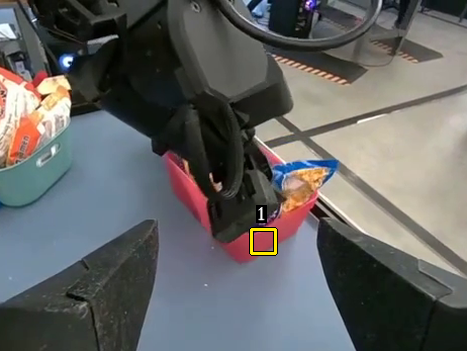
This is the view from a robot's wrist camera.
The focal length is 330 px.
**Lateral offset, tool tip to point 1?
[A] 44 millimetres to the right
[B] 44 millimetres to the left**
[A]

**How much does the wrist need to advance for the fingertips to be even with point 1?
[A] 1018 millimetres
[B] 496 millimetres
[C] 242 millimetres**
[C]

